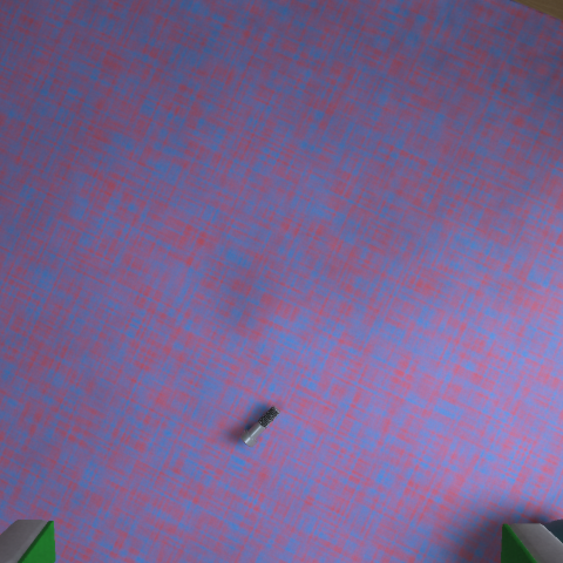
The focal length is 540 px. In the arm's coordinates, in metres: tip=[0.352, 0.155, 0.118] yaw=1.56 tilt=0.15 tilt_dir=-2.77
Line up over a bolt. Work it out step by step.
Bolt: pixel (259, 427)
Spot straight below the gripper: (289, 426)
Error right in the image ≈ -0.013 m
Error up in the image ≈ 0.001 m
Image right, in the arm's axes = (cos(yaw), sin(yaw)) = (cos(1.56), sin(1.56)) = (0.011, 1.000)
Image up, in the arm's axes = (-sin(yaw), cos(yaw)) = (-1.000, 0.011)
Move = error right × image right + error up × image up = -0.013 × (0.011, 1.000) + 0.001 × (-1.000, 0.011) = (-0.001, -0.013) m
Goal = tip + move = (0.352, 0.155) + (-0.001, -0.013) = (0.351, 0.142) m
Distance to move = √((-0.001)² + (-0.013)²) = 0.013 m
Already lined up (within 0.02 m)? 0.013 < 0.02, so yes
